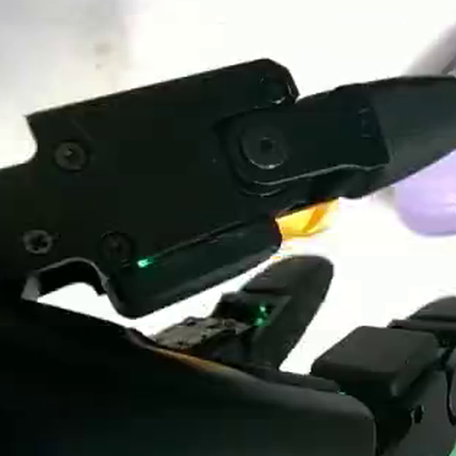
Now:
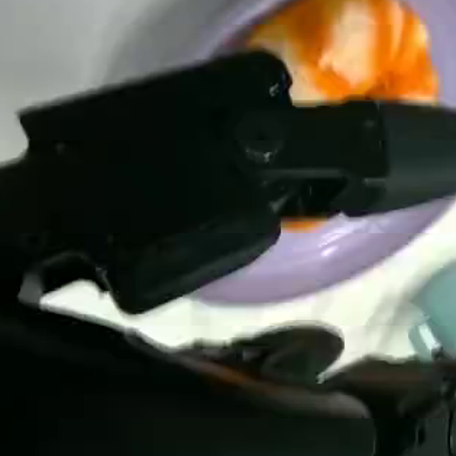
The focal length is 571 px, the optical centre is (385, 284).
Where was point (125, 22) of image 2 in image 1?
[416, 52]
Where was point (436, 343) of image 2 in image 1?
out of view
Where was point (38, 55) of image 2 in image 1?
[367, 78]
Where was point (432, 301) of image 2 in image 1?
out of view
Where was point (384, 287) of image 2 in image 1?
out of view
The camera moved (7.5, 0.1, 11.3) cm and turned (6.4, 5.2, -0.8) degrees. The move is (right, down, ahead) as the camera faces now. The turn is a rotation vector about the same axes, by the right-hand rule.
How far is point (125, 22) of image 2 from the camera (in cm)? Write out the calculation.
Match in image 1: (416, 52)
Lens distortion: too large to triangulate
Estimated depth ≈ 18.2 cm
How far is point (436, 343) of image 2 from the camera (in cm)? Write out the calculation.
Match in image 1: out of view, so can't triangulate
Estimated depth ≈ 46.2 cm
